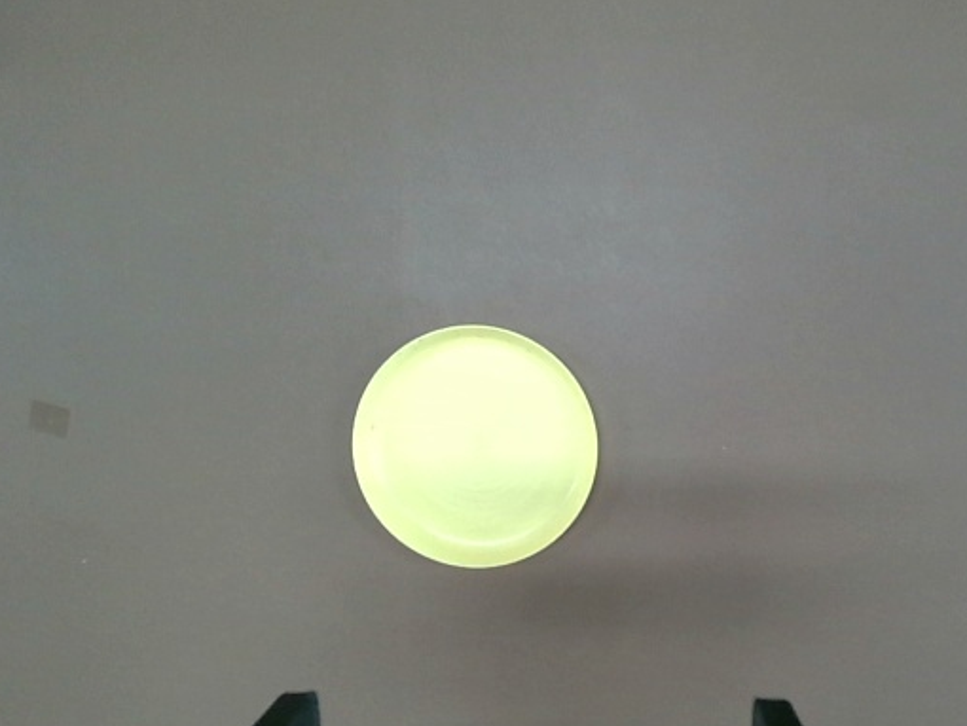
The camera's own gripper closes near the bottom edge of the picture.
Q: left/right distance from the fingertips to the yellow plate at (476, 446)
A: left: 74 millimeters
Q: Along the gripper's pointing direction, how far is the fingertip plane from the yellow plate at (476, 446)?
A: 412 millimeters
